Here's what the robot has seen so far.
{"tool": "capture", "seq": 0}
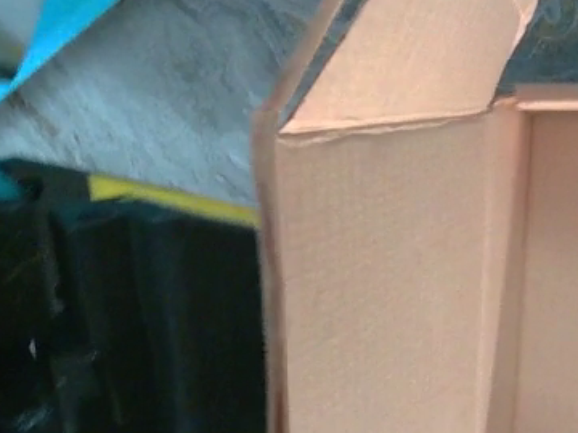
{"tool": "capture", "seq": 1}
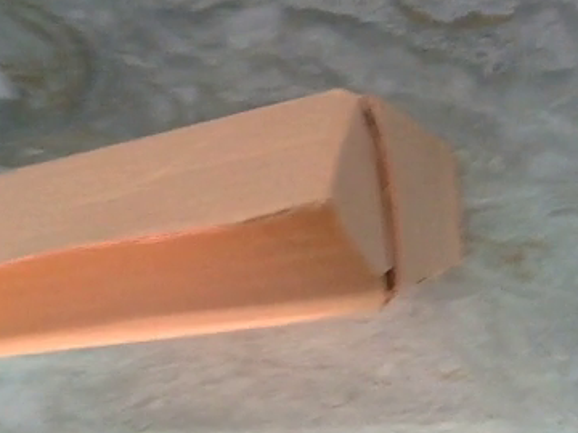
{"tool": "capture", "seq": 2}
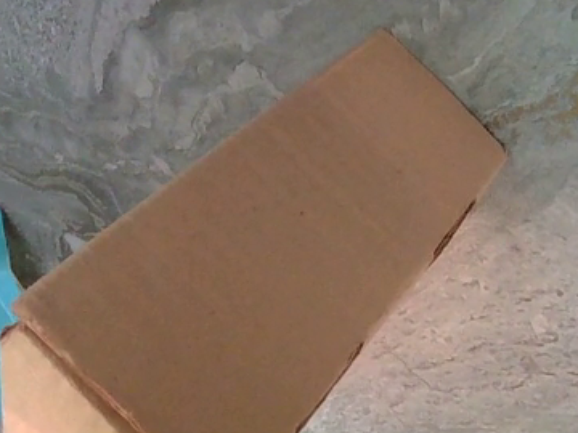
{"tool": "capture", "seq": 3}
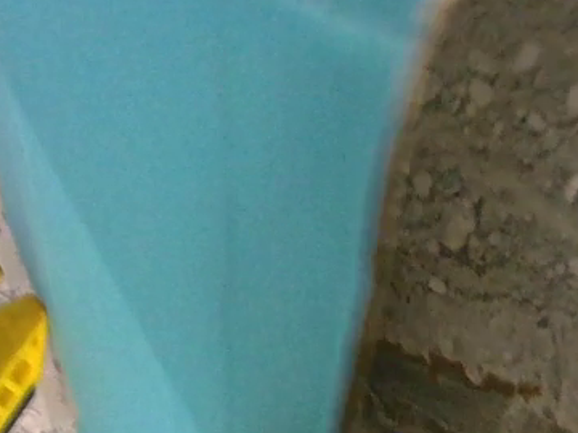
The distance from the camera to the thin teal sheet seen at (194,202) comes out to 4.0 inches.
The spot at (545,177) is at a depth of 2.5 inches.
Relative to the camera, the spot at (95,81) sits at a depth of 5.3 inches.
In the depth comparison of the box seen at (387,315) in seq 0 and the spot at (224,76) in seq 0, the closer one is the box seen at (387,315) in seq 0.
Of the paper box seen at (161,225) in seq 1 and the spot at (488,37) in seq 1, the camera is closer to the paper box seen at (161,225) in seq 1.
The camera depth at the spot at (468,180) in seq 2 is 5.1 inches.
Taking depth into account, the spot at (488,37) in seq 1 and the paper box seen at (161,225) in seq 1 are 5.8 inches apart.
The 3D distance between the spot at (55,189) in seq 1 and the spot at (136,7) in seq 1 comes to 5.6 inches.
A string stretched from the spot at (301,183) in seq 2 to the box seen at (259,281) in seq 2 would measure 0.8 inches.
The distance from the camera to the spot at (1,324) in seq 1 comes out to 6.5 inches.
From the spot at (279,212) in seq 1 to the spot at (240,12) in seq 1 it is 6.4 inches.
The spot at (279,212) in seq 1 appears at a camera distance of 4.1 inches.
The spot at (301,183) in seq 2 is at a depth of 4.3 inches.
